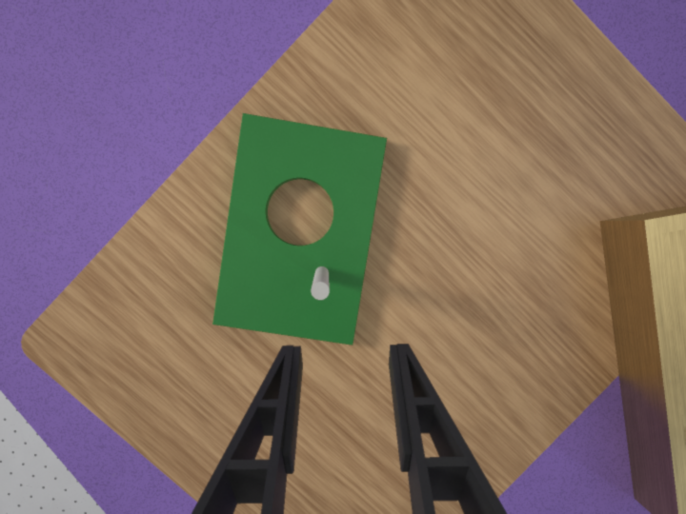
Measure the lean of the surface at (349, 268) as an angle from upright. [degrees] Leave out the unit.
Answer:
90
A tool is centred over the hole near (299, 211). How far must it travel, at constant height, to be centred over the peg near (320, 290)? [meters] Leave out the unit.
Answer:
0.038
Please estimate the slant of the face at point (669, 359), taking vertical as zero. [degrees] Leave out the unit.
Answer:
90
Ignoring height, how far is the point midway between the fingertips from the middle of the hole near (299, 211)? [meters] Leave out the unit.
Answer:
0.057
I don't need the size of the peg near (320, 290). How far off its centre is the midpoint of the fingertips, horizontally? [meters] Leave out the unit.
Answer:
0.020
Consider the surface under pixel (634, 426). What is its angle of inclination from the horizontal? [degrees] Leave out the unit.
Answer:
90
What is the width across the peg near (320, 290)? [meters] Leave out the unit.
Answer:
0.008
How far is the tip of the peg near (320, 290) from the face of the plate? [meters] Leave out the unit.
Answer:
0.070
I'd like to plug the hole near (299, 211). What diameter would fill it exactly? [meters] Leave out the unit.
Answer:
0.040
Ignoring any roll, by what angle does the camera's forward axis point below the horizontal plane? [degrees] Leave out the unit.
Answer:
85
